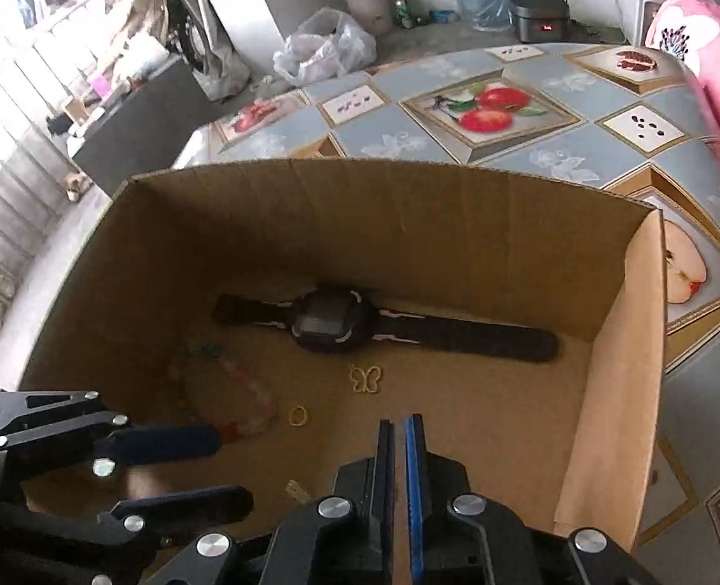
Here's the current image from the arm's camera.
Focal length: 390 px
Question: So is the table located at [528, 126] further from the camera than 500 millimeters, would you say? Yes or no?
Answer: No

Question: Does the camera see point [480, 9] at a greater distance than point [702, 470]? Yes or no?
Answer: Yes

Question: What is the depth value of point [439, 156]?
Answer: 312 millimeters

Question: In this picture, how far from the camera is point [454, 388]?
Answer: 205 millimeters

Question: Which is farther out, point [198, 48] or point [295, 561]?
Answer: Point [198, 48]

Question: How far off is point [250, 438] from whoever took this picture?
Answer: 228 millimeters

